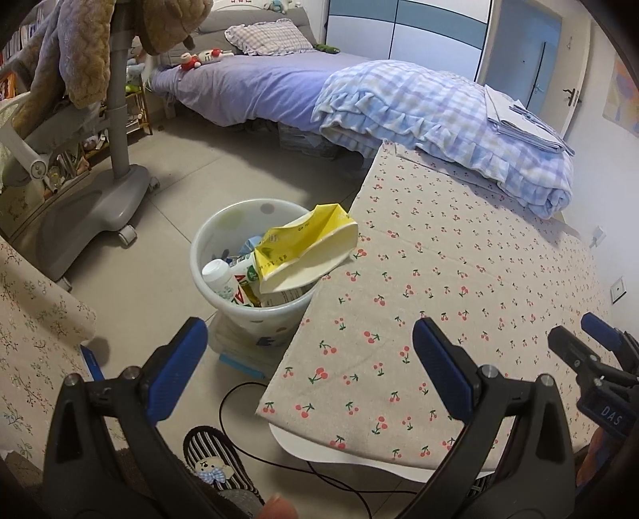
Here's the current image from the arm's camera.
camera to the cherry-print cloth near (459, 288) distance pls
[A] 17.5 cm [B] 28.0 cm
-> B
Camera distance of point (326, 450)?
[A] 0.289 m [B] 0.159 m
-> B
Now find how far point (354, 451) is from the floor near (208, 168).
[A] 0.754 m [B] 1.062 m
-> B
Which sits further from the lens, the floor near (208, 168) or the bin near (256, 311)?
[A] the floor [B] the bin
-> A
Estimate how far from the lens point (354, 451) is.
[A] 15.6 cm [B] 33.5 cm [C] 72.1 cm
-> A
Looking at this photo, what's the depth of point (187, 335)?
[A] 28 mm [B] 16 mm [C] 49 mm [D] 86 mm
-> D
